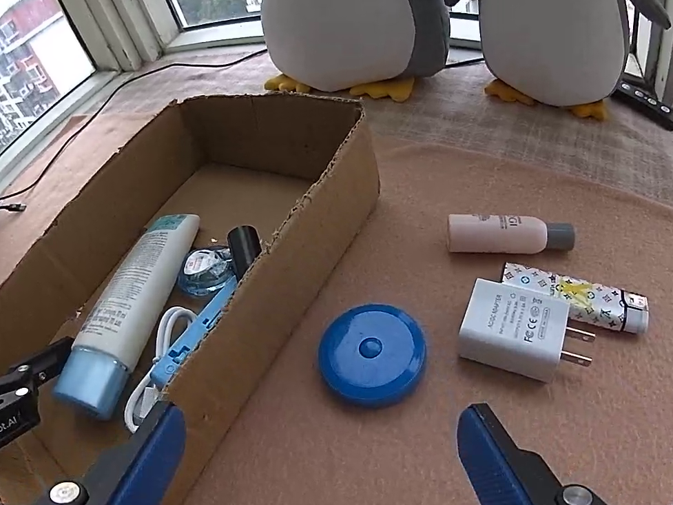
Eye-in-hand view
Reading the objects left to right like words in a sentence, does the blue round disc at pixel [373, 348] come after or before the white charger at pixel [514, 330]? before
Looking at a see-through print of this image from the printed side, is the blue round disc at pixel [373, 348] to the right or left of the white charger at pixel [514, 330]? left
